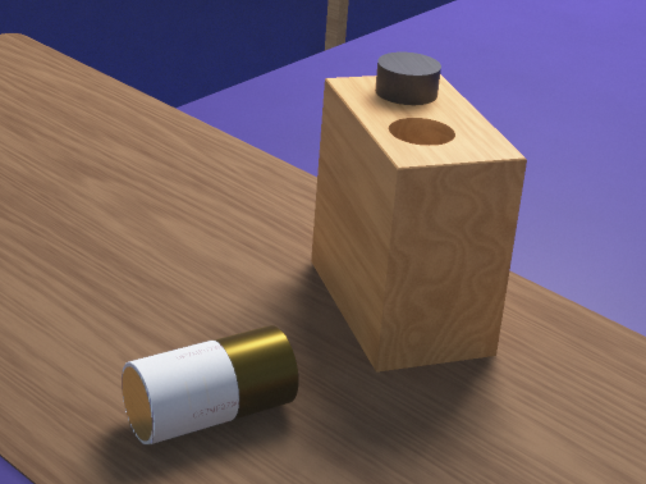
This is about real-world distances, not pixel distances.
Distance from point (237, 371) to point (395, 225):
69mm
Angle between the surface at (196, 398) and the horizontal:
66°
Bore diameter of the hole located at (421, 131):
23mm
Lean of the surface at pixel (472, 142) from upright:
90°
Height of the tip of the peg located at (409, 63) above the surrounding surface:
11mm
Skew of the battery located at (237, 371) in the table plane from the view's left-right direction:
30°
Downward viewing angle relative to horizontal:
29°
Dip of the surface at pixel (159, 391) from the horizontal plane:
43°
